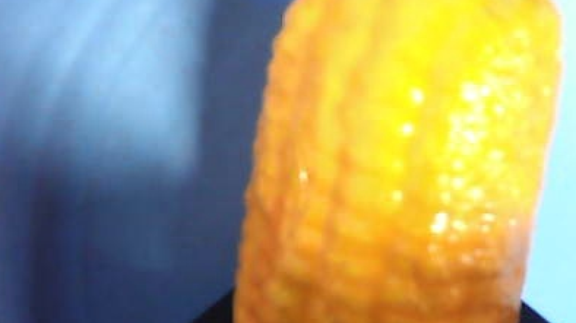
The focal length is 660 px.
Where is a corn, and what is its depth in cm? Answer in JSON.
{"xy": [404, 136], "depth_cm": 8.5}
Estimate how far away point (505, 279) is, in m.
0.093
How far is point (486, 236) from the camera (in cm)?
9.0
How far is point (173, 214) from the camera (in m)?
0.122
